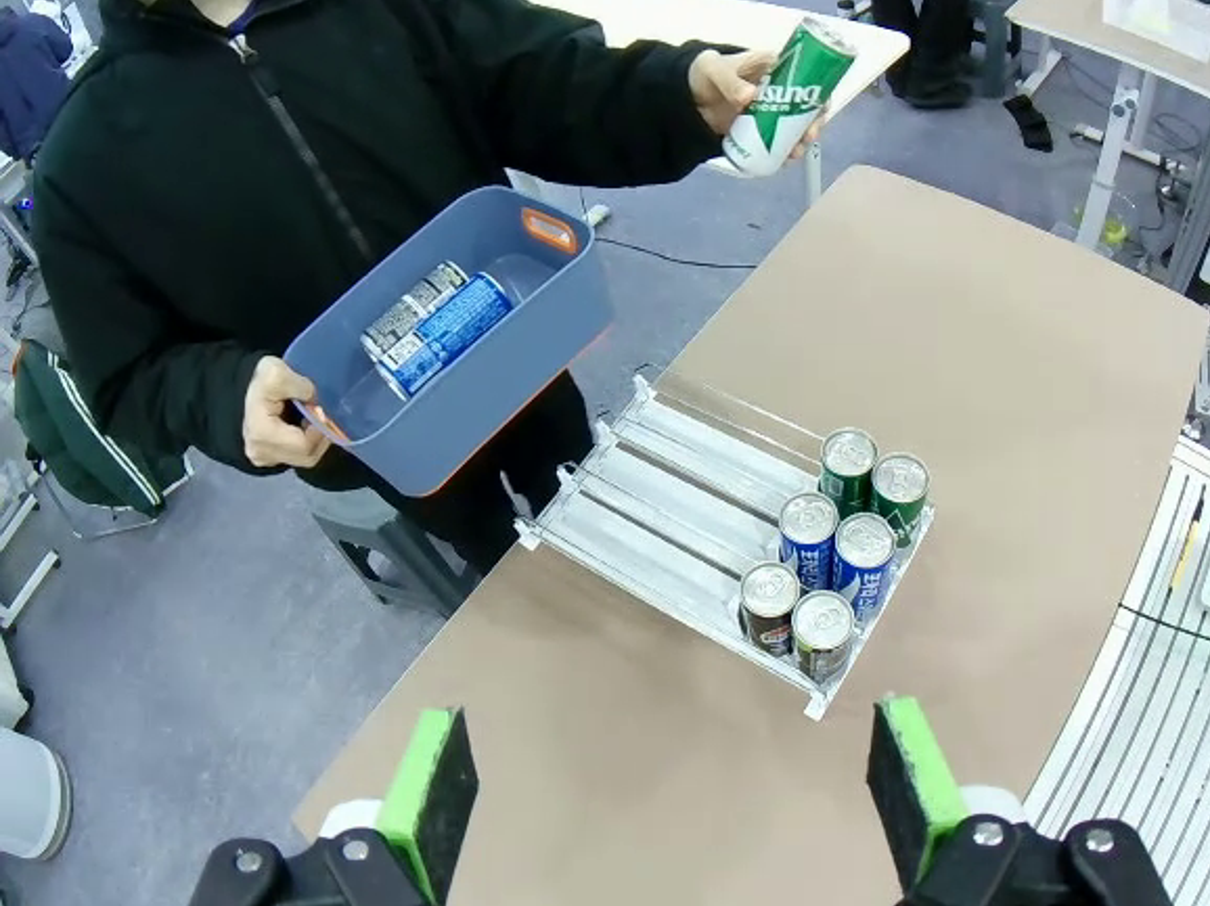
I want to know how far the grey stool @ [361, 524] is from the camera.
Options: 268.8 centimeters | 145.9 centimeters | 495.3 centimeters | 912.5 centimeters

145.9 centimeters

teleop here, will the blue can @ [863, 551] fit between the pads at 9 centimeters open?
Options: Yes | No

Yes

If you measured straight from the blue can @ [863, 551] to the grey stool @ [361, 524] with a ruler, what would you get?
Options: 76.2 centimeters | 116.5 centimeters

116.5 centimeters

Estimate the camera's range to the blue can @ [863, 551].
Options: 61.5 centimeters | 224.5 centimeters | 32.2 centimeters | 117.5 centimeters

61.5 centimeters

